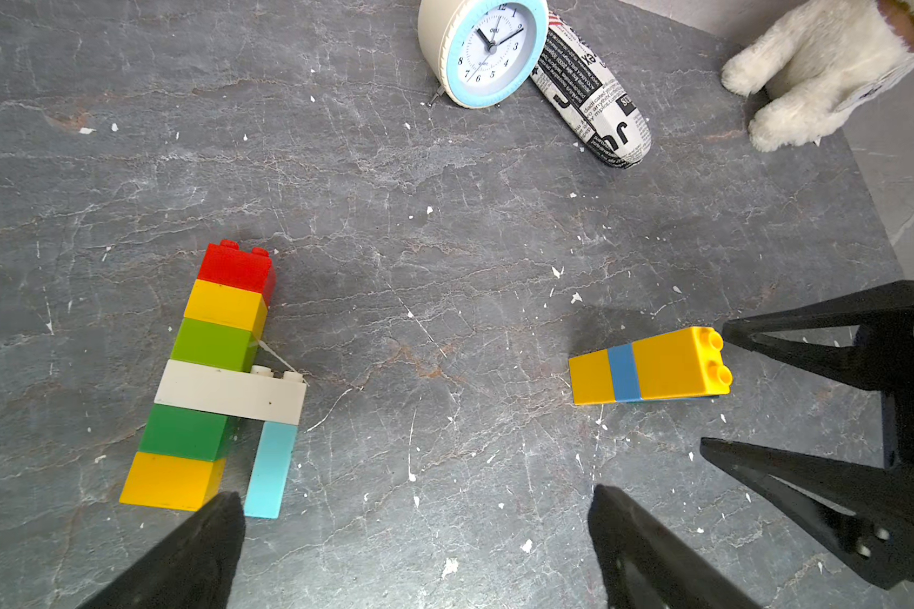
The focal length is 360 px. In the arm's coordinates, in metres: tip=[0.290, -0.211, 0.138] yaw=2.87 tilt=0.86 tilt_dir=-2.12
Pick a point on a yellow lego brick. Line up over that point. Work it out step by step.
Yellow lego brick: pixel (167, 482)
Spot straight below the gripper: (352, 480)
Offset right in the image ≈ -0.084 m
Offset up in the image ≈ 0.004 m
Image right, in the arm's axes = (cos(yaw), sin(yaw)) = (cos(2.87), sin(2.87)) = (-0.963, 0.268)
Image up, in the arm's axes = (-sin(yaw), cos(yaw)) = (-0.268, -0.963)
Move = offset right · image right + offset up · image up = -0.084 · (-0.963, 0.268) + 0.004 · (-0.268, -0.963) = (0.080, -0.026) m
Target = tip + move = (0.290, -0.211) + (0.080, -0.026) = (0.370, -0.237) m
Distance to move = √(0.080² + (-0.026)²) = 0.084 m
Already lined up (within 0.02 m)? 0.084 ≥ 0.02, so no
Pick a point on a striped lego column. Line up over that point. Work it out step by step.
Striped lego column: pixel (668, 366)
Spot straight below the gripper: (352, 480)
Offset right in the image ≈ 0.152 m
Offset up in the image ≈ 0.054 m
Image right, in the arm's axes = (cos(yaw), sin(yaw)) = (cos(2.87), sin(2.87)) = (-0.963, 0.268)
Image up, in the arm's axes = (-sin(yaw), cos(yaw)) = (-0.268, -0.963)
Move = offset right · image right + offset up · image up = 0.152 · (-0.963, 0.268) + 0.054 · (-0.268, -0.963) = (-0.161, -0.011) m
Target = tip + move = (0.290, -0.211) + (-0.161, -0.011) = (0.129, -0.222) m
Distance to move = √((-0.161)² + (-0.011)²) = 0.161 m
Already lined up (within 0.02 m)? 0.161 ≥ 0.02, so no
